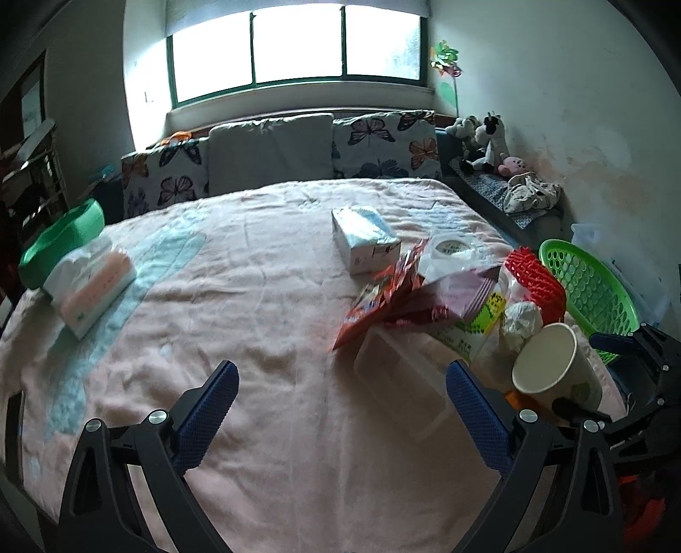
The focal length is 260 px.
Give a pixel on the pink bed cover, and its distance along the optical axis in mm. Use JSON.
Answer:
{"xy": [255, 297], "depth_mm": 296}

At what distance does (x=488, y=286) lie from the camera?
175mm

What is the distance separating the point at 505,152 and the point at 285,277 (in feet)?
4.483

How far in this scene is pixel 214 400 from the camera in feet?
0.284

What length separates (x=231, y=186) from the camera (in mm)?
1061

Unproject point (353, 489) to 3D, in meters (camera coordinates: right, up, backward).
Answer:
(0.010, -0.143, -0.148)

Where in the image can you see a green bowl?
[59,242]

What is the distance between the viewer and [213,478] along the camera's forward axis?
146 millimetres

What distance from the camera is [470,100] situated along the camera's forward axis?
1.170 metres

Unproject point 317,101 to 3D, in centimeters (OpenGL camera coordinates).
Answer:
(-16.0, 136.0, -153.8)

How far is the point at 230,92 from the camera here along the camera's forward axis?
1.449 m

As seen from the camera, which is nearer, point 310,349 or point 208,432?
point 208,432

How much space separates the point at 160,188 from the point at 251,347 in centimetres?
116.0

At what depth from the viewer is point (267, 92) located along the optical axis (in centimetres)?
143.3

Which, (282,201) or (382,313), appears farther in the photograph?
(282,201)

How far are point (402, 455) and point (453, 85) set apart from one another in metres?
1.836

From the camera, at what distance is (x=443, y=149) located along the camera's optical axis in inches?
48.29

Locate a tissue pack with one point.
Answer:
(90,285)

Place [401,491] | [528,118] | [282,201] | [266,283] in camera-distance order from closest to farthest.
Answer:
[401,491] < [266,283] < [282,201] < [528,118]

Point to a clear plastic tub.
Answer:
(396, 378)

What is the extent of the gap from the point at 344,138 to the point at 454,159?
657 mm

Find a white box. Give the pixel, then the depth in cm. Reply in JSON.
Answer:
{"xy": [361, 238], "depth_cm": 30.7}
